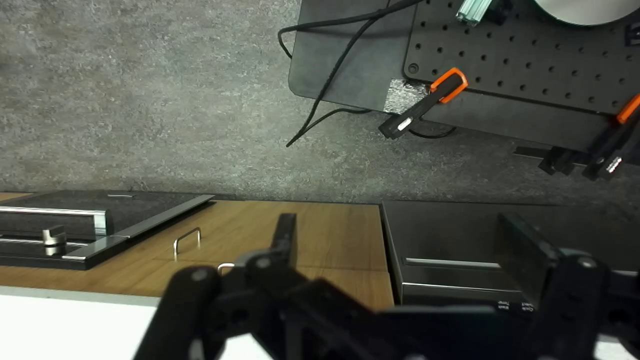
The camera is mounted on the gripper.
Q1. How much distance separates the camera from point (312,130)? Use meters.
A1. 1.32m.

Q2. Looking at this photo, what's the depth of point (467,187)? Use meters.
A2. 1.28m.

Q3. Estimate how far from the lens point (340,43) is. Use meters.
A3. 0.46m.

